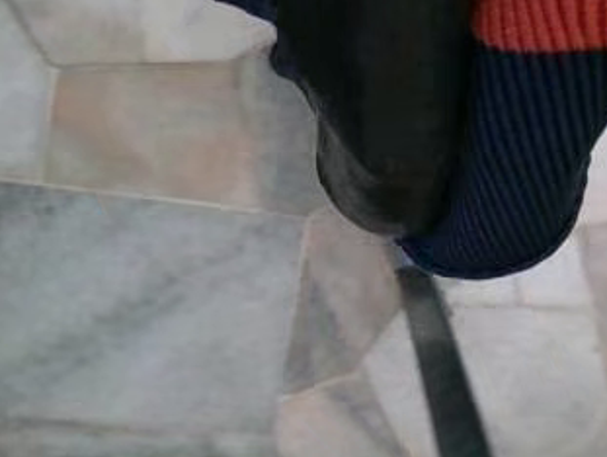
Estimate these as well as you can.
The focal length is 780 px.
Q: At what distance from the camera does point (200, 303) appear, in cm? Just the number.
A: 79.8
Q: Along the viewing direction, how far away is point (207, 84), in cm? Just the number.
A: 70.0
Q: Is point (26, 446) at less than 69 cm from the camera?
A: No
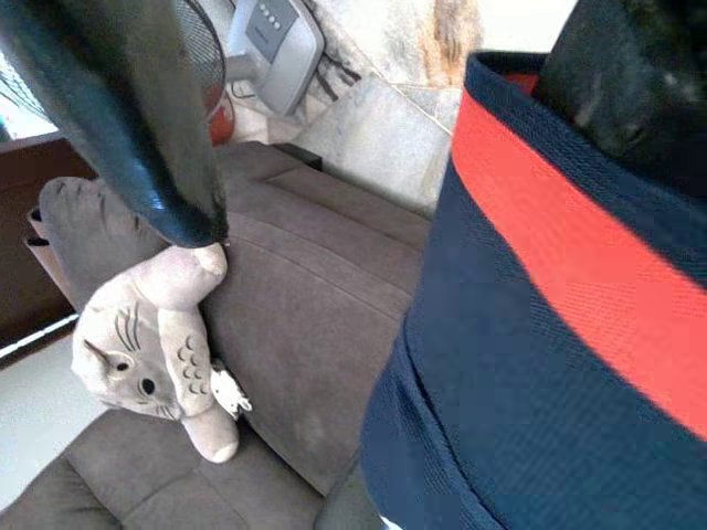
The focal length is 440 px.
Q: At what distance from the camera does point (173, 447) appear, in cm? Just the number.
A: 89.3
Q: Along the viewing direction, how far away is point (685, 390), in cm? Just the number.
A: 6.3
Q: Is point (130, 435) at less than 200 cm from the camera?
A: Yes
